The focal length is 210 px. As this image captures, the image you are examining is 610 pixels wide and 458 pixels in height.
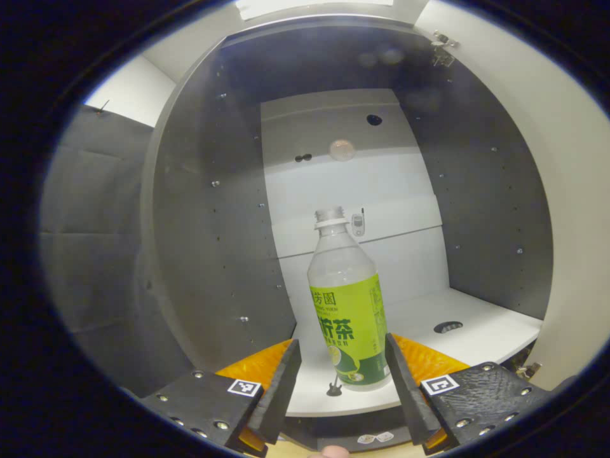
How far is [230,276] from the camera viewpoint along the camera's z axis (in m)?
0.21

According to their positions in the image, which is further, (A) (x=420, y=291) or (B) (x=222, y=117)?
(A) (x=420, y=291)

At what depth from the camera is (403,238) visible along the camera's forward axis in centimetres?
40.1

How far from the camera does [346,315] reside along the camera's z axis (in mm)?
149

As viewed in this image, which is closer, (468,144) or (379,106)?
(468,144)

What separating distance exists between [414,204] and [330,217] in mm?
317

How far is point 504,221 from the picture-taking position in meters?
0.18

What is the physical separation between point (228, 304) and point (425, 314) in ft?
1.11

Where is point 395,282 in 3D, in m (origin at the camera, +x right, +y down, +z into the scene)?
(0.196, 0.136, 0.400)

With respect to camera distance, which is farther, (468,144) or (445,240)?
(445,240)

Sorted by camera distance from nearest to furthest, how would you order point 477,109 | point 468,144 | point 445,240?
point 477,109 → point 468,144 → point 445,240

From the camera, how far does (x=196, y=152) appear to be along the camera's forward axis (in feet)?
0.57

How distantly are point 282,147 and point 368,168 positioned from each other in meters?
0.20

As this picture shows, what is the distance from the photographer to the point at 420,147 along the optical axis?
39.6 centimetres

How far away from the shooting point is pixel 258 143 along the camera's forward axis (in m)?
0.42

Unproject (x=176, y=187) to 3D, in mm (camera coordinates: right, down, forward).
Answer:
(-109, -38, 143)

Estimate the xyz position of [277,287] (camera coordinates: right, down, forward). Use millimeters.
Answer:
(-53, 124, 365)

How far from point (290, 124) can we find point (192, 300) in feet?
1.54

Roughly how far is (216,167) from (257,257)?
15.9 centimetres

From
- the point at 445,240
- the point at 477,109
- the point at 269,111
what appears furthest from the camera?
the point at 269,111

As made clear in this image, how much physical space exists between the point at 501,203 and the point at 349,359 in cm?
30.4

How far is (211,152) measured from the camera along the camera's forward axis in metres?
0.21

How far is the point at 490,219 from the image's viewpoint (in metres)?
0.22
